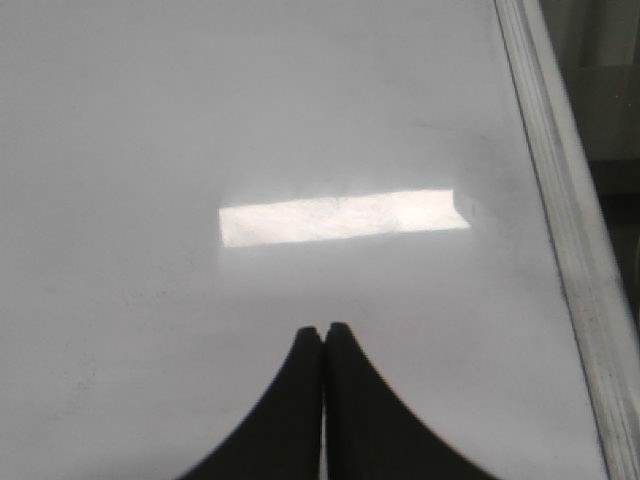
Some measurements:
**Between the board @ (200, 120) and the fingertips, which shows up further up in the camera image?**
the board @ (200, 120)

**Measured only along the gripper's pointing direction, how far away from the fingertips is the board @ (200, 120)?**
0.135 metres

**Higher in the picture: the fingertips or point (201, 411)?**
the fingertips

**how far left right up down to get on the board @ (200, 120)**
0.056 metres left, 0.038 metres up

